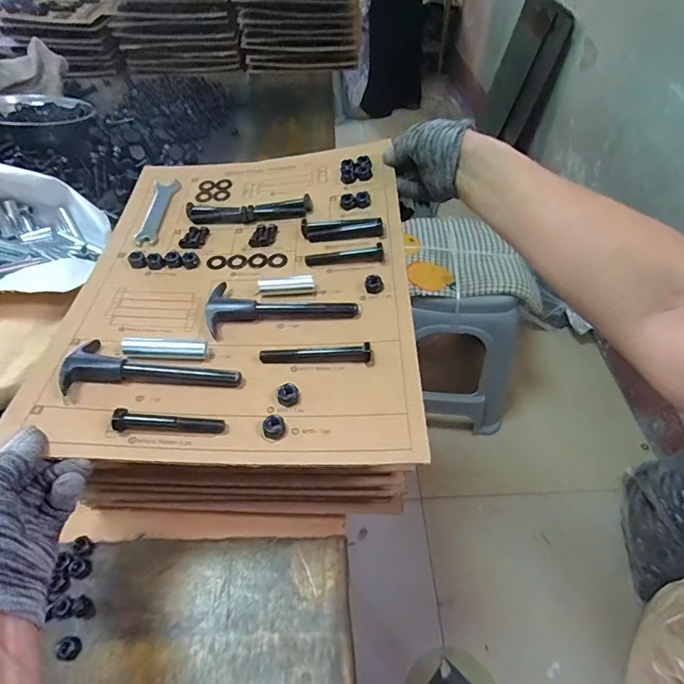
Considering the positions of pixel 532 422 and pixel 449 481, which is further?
pixel 532 422

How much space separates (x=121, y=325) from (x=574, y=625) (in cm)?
113.9

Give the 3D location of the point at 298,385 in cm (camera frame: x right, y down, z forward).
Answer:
(-3.4, 3.4, 34.1)

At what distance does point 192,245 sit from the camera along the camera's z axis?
44.2cm

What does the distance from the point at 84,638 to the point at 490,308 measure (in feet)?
2.89

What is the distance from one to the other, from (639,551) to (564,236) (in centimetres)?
103.8

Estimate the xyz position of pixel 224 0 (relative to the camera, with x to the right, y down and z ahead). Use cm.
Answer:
(-29.5, -85.7, 109.6)

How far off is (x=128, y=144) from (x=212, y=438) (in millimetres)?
762

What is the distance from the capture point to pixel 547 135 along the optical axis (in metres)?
1.80

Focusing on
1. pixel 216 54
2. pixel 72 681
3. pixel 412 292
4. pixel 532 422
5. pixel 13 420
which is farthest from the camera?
pixel 532 422

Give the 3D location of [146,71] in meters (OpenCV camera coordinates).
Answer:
(-0.534, -0.740, 1.193)

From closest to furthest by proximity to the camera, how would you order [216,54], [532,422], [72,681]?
[72,681] → [216,54] → [532,422]

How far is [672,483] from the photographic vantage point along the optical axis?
3.204 ft

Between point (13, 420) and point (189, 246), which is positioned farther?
point (189, 246)

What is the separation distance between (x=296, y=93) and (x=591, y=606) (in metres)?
1.42

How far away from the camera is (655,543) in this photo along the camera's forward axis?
998 millimetres

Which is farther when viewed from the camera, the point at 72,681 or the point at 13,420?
the point at 72,681

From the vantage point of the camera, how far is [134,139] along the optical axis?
84.6 cm

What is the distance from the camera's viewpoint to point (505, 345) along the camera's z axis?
3.527 feet

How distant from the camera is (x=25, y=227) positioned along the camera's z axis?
64.2cm

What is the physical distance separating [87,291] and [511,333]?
2.955 feet

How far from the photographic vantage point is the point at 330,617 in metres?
0.37

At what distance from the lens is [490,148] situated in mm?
386
